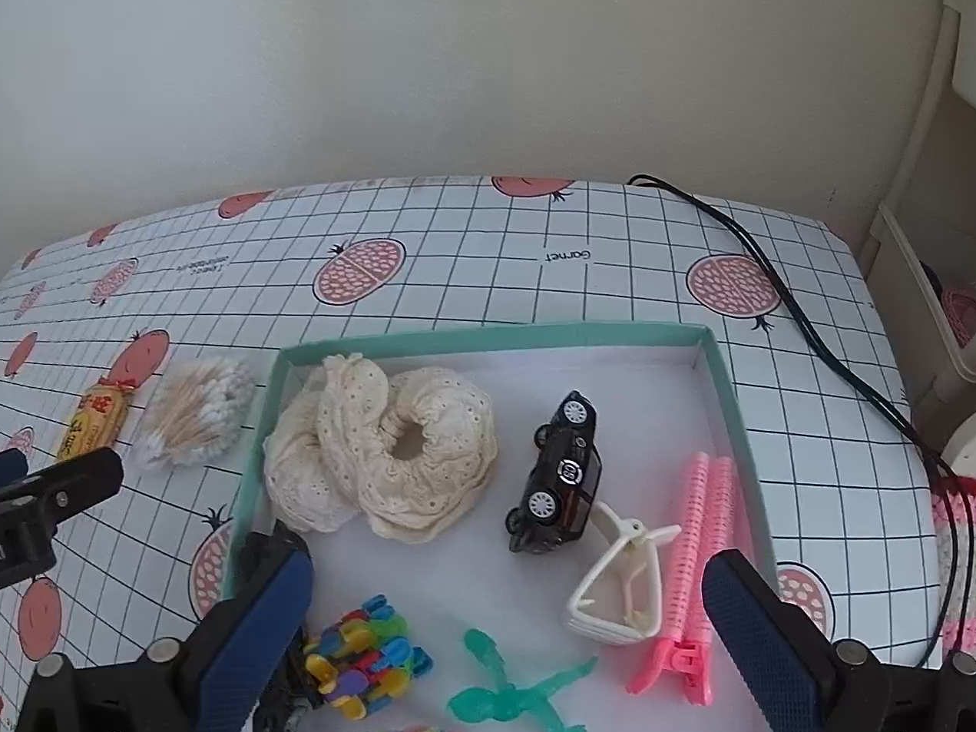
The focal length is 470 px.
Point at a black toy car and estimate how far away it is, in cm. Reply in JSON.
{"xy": [552, 513], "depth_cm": 17.4}
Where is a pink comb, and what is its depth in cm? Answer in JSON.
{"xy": [679, 648], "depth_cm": 15.3}
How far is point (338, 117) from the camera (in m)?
0.39
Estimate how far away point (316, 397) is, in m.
0.22
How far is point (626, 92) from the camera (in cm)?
33.4
